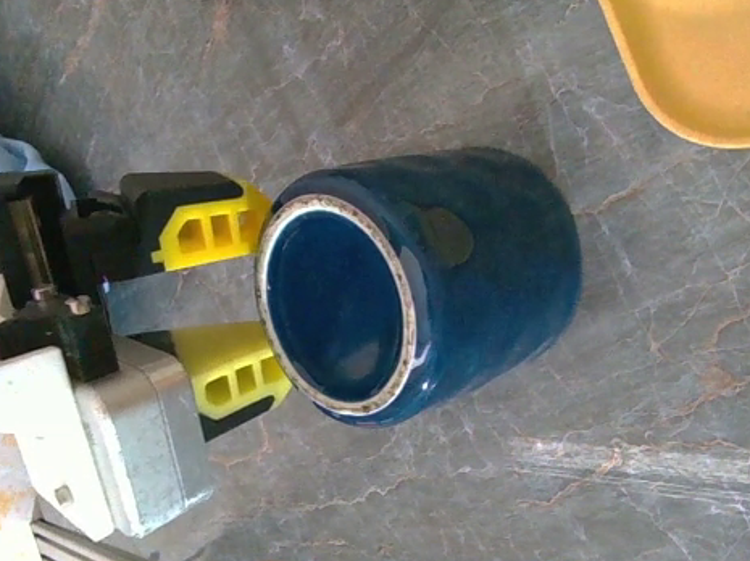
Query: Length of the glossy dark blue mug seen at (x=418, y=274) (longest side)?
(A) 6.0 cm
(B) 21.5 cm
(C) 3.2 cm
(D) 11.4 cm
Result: (D)
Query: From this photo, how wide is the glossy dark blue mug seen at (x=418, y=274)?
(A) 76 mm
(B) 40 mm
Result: (A)
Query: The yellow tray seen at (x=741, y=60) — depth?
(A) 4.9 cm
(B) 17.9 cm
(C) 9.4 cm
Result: (B)
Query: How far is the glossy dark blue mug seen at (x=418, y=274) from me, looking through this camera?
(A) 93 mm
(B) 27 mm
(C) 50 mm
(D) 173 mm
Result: (D)
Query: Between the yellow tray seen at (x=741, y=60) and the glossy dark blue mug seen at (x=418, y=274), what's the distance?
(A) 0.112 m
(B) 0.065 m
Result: (A)
